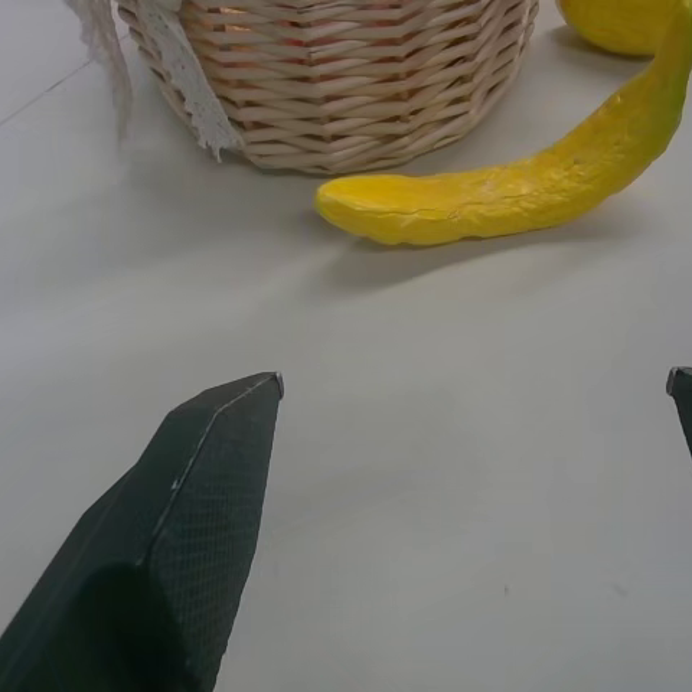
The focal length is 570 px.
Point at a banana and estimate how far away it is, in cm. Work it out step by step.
Pixel: (529, 180)
Edges: (372, 241), (690, 75)
Size in pixels = √((690 - 372)² + (241 - 75)²) = 359 px
Actual size ≈ 13.2 cm
Distance from the camera = focal length · actual size / size in pixels = 570 · 13.2 / 359 = 21.0 cm
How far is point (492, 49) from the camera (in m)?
0.242
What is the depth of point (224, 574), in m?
0.071
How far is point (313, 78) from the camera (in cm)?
22.5
